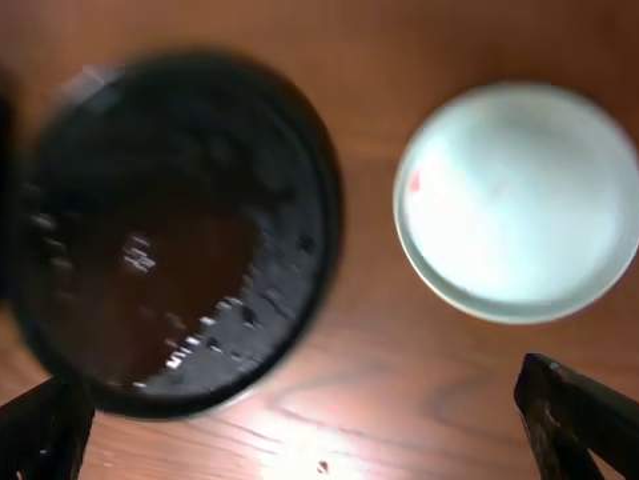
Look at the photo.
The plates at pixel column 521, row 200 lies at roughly 37 centimeters from the camera.
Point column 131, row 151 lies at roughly 44 centimeters from the camera.
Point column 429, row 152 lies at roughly 38 centimeters from the camera.
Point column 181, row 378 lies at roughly 41 centimeters from the camera.
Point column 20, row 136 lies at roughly 47 centimeters from the camera.
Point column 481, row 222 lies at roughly 38 centimeters from the camera.
